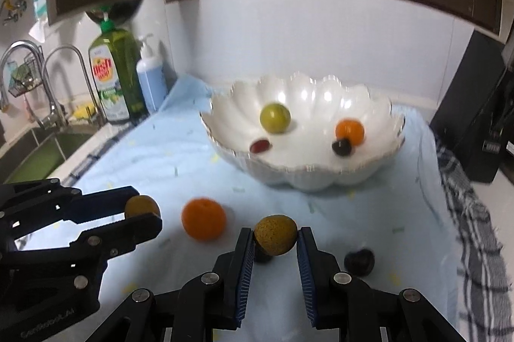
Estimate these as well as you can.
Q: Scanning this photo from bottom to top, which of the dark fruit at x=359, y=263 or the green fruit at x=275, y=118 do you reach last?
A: the green fruit
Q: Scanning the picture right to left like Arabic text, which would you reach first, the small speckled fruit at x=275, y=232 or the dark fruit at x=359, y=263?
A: the dark fruit
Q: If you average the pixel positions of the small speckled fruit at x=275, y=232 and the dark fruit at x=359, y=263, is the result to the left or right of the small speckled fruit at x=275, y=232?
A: right
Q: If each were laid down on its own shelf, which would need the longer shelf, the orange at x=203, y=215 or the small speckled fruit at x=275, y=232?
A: the orange
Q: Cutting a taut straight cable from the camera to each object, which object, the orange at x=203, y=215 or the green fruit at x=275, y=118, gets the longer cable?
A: the green fruit
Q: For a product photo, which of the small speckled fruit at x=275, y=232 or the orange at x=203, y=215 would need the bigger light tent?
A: the orange
